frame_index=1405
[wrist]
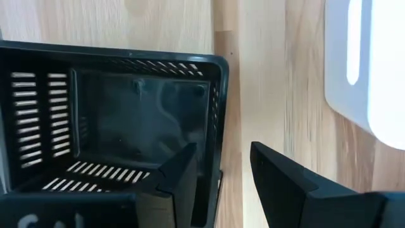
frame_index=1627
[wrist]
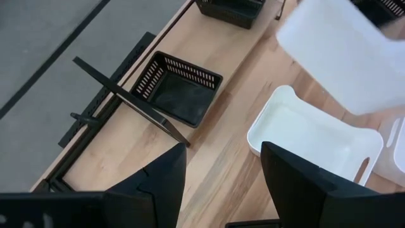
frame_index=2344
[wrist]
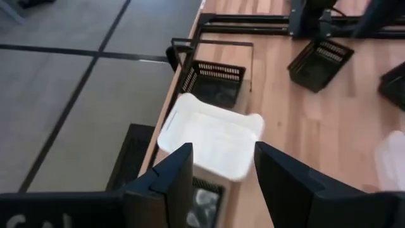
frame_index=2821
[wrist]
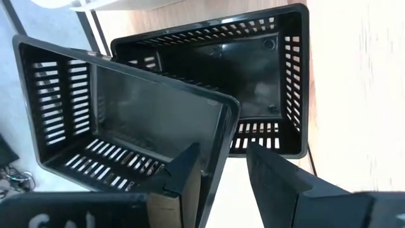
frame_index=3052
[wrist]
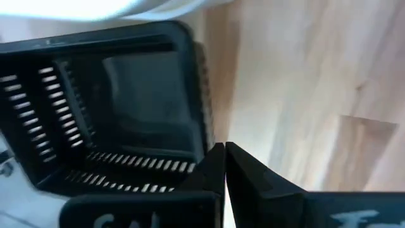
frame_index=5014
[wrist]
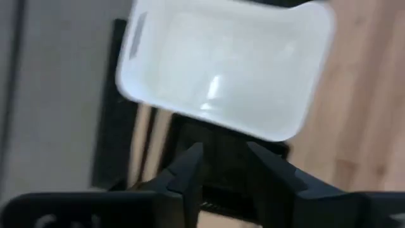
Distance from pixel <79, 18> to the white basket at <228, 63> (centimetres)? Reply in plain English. The distance is about 145.8 centimeters.
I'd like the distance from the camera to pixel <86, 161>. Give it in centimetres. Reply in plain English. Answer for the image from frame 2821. About 20.8 centimeters from the camera.
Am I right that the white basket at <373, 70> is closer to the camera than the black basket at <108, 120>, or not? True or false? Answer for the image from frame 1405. True
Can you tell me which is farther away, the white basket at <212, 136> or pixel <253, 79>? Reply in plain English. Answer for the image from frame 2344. Pixel <253, 79> is the farther one.
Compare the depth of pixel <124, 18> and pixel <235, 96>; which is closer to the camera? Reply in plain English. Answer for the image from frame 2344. Should be pixel <235, 96>.
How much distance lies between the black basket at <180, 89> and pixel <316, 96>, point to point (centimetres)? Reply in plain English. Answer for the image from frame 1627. Straight line: 30.4 centimeters.
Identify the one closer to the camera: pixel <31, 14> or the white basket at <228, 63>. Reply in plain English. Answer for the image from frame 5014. I'd say the white basket at <228, 63>.
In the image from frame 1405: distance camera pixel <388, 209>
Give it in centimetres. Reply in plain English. Approximately 3.6 centimeters.
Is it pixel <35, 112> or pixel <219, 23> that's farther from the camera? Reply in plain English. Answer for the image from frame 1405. Farther: pixel <219, 23>
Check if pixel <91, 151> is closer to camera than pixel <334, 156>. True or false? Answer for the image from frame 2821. True
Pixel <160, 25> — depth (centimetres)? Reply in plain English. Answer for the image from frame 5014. Roughly 24.1 centimeters.
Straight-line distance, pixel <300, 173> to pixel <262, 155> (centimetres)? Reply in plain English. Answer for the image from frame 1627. Just about 3.5 centimeters.
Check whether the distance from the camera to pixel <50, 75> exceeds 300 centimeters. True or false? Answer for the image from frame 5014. False
